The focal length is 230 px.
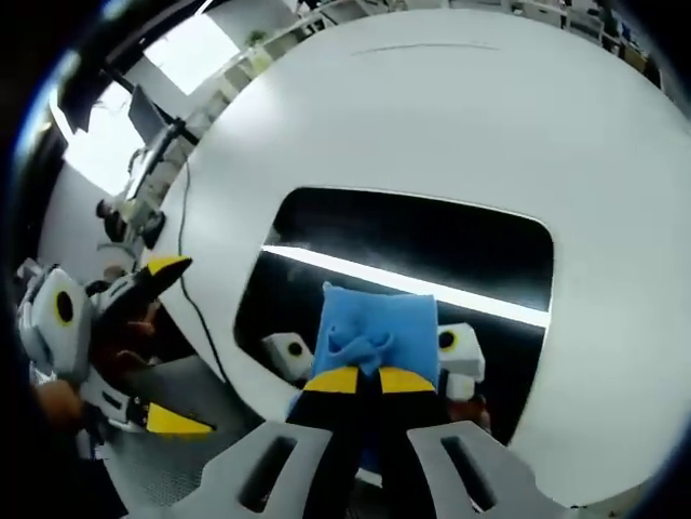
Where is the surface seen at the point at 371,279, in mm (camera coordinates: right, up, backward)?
(10, -10, -152)

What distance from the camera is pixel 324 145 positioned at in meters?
0.227

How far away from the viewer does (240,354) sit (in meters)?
0.181

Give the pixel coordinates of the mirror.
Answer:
(432, 240)

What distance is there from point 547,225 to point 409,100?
0.200 m

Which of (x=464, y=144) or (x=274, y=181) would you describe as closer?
(x=464, y=144)

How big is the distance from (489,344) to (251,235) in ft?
0.767

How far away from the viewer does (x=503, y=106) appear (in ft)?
0.532

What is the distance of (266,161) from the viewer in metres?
0.262

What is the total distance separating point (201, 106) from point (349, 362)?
5.022 meters

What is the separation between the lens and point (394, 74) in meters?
0.242

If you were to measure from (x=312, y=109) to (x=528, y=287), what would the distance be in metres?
0.335

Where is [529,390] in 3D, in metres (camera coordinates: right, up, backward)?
(0.104, -0.077, -0.092)

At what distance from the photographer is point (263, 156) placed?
270 mm

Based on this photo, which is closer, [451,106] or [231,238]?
[451,106]

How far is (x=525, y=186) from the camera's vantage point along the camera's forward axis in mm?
134

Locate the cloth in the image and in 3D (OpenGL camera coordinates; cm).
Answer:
(378,328), at (1.1, -3.4, -11.9)

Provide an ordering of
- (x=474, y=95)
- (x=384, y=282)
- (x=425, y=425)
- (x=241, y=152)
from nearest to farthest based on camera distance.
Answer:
(x=425, y=425) → (x=384, y=282) → (x=474, y=95) → (x=241, y=152)

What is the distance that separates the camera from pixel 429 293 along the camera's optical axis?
135mm
